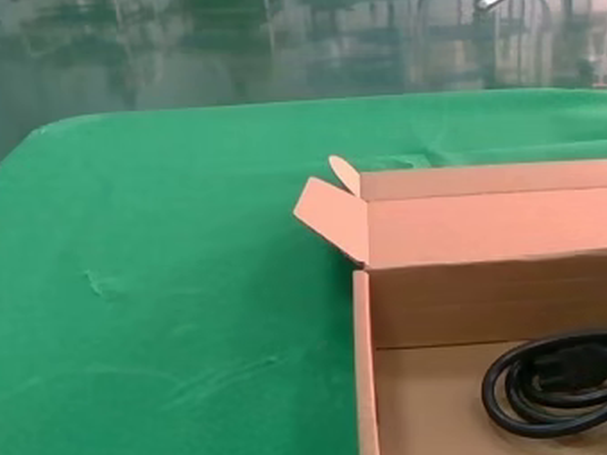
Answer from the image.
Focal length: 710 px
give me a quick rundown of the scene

An open cardboard box sits on a surface covered with green cloth, with a coiled black cable inside it. Behind the table is a shiny, greenish-grey floor with reflections, and some blurry metal legs or frames near the top.

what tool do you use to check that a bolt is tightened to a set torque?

A torque wrench

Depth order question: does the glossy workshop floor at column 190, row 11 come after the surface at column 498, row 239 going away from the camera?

yes

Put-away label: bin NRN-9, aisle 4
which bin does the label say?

NRN-9

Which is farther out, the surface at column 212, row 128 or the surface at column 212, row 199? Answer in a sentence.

In terms of distance to the camera, between the surface at column 212, row 128 and the surface at column 212, row 199 the larger belongs to the surface at column 212, row 128.

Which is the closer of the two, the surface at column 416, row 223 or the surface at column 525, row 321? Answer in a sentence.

The nearer to the camera, of the surface at column 416, row 223 and the surface at column 525, row 321, is the surface at column 525, row 321.

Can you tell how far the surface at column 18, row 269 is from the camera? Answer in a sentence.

The camera is separated from the surface at column 18, row 269 by 54.6 centimetres.

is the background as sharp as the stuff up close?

No, the background looks blurrier than the nearer part of the scene.

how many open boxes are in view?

There is one open box.

